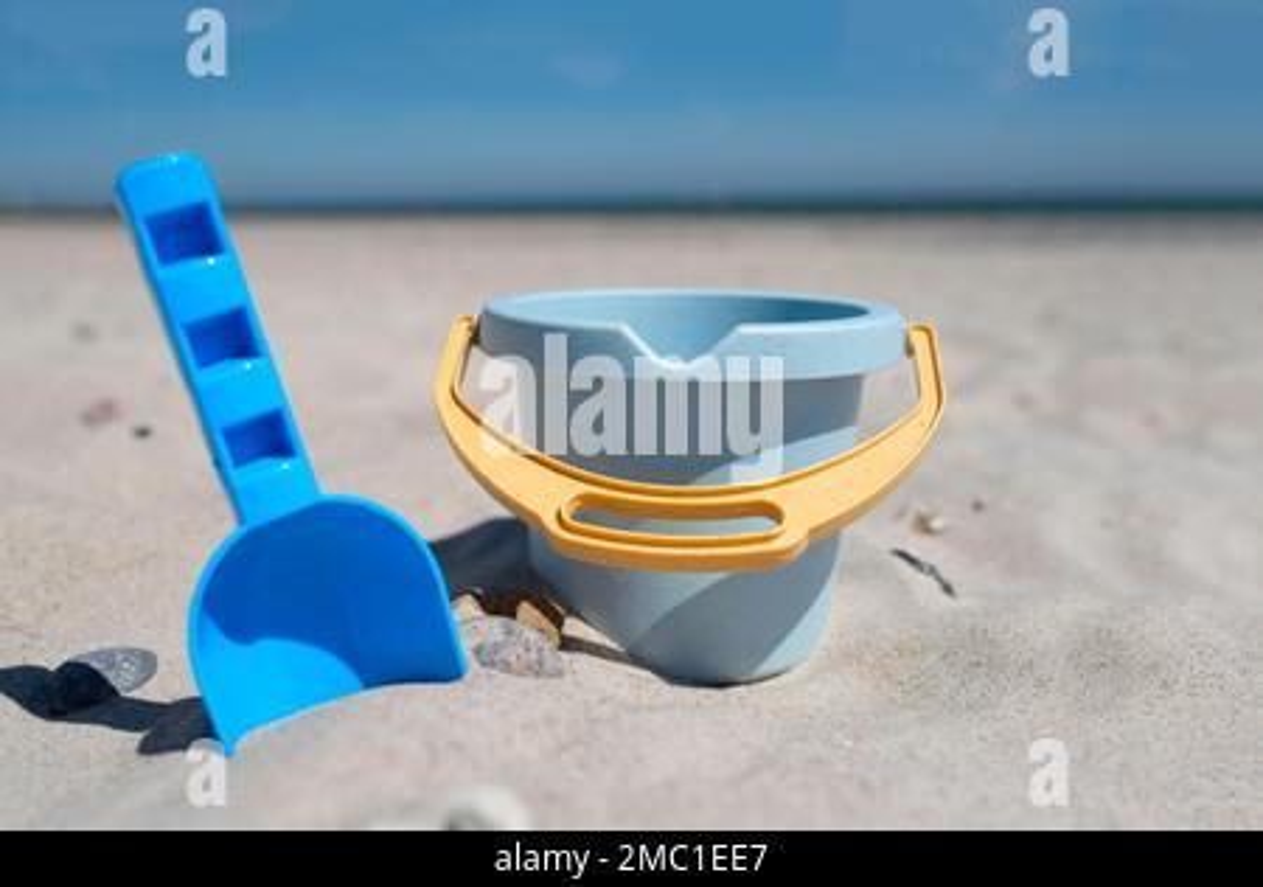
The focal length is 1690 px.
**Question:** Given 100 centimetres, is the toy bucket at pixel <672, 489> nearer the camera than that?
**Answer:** yes

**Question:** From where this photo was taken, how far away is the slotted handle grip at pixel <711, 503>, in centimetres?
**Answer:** about 61.5 centimetres

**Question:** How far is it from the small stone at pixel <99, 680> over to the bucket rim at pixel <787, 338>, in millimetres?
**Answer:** about 297 millimetres

